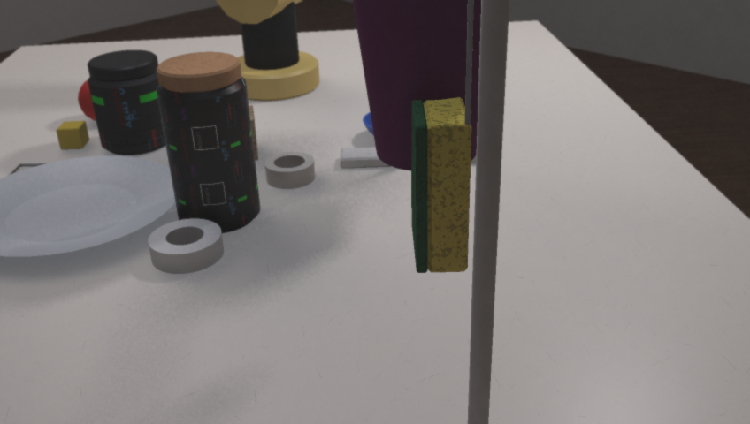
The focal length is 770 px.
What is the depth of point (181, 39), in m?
1.298
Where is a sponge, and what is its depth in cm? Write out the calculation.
Position in the image: (440, 185)
Endpoints: (441, 100), (441, 271)
Size in pixels = 271 - 100 = 171 px
Actual size ~ 9.1 cm
Depth = focal length * actual size / size in pixels = 770 * 9.1 / 171 = 41.0 cm
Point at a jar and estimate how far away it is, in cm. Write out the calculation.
Position in the image: (209, 139)
Endpoints: (197, 52), (217, 223)
Size in pixels = sqrt((217 - 197)**2 + (223 - 52)**2) = 172 px
Actual size ~ 15.0 cm
Depth = focal length * actual size / size in pixels = 770 * 15.0 / 172 = 67.2 cm
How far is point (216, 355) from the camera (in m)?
0.536
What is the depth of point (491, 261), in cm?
33.0
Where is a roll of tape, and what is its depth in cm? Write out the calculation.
Position in the image: (290, 170)
Endpoints: (265, 172), (314, 168)
Size in pixels = sqrt((314 - 265)**2 + (172 - 168)**2) = 49 px
Actual size ~ 5.0 cm
Depth = focal length * actual size / size in pixels = 770 * 5.0 / 49 = 78.6 cm
